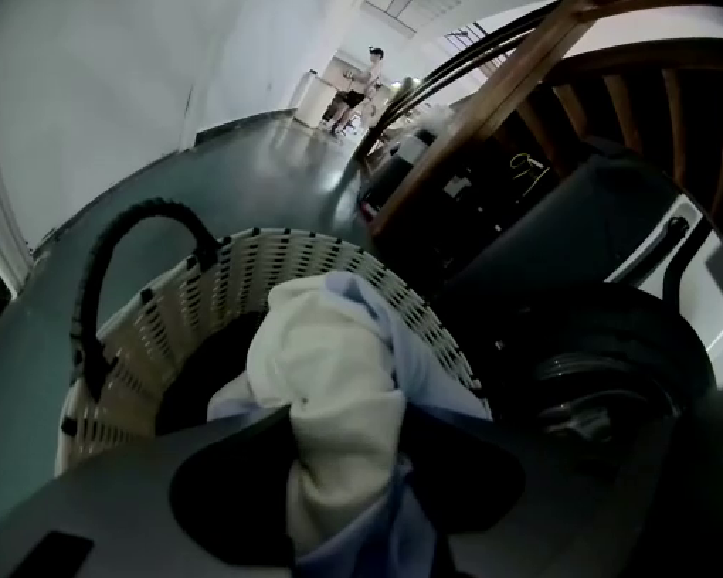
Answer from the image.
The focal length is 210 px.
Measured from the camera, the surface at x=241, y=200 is 0.829 m away.
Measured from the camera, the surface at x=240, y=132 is 1.309 m away.
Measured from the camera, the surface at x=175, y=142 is 0.698 m away.
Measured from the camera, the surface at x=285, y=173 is 1.246 m away.
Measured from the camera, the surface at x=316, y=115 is 2.701 m away.
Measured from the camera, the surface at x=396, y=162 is 1.308 m away.
